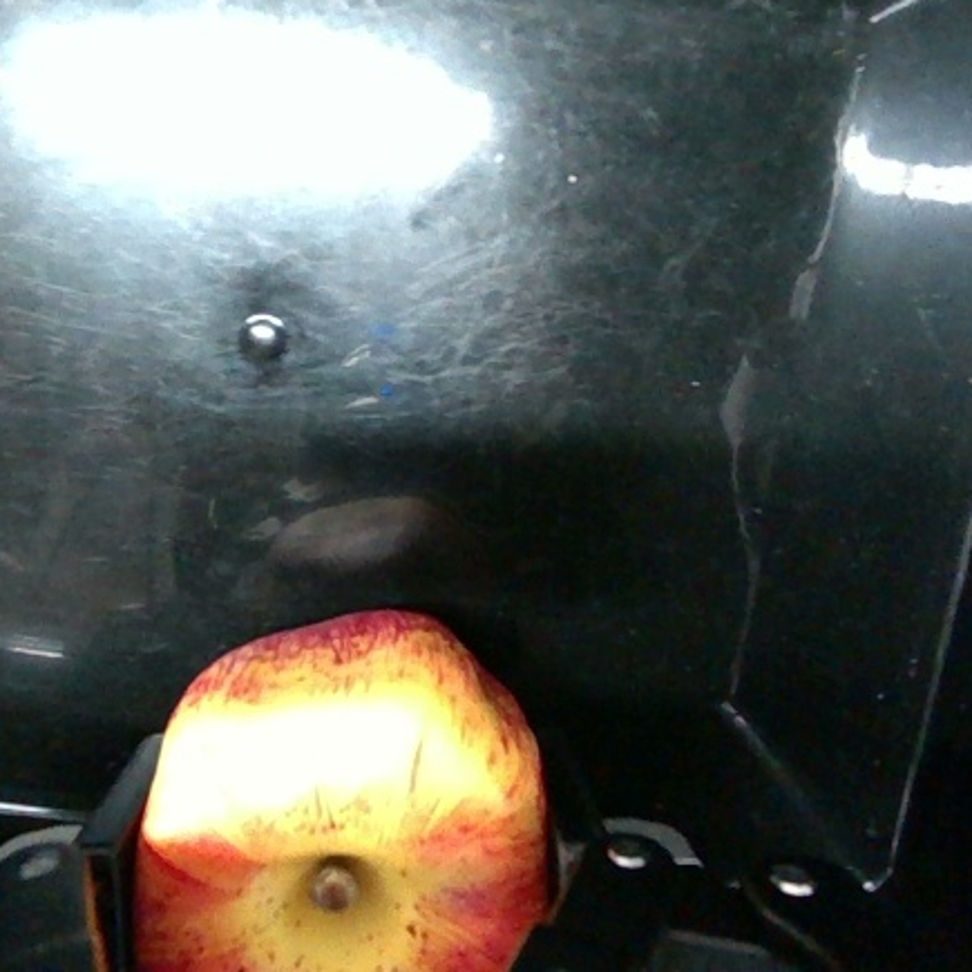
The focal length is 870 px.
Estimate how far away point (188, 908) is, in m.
0.118
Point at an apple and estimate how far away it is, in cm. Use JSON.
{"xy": [342, 783], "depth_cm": 11.7}
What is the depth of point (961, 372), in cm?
14.5
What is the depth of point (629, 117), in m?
0.157
